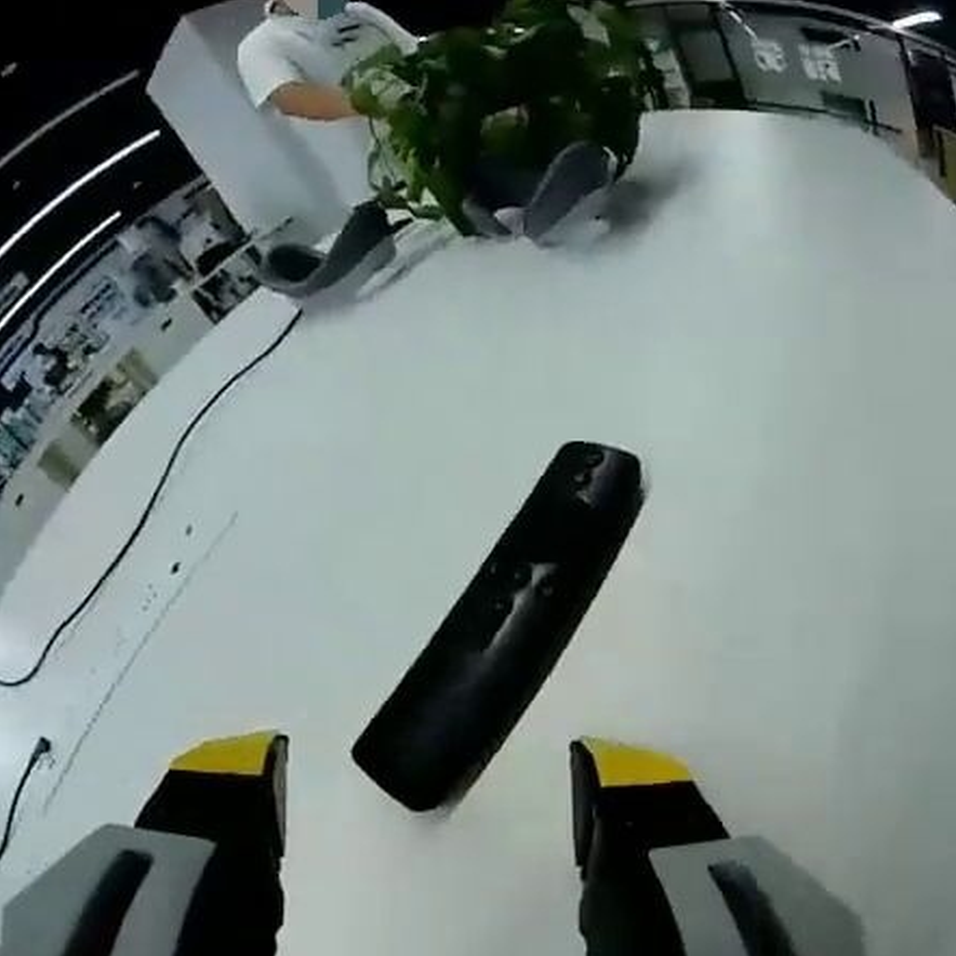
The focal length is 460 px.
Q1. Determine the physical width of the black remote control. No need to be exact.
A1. approximately 40 mm

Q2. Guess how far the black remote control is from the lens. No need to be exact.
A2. approximately 148 mm

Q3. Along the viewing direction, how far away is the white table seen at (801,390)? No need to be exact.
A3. approximately 158 mm

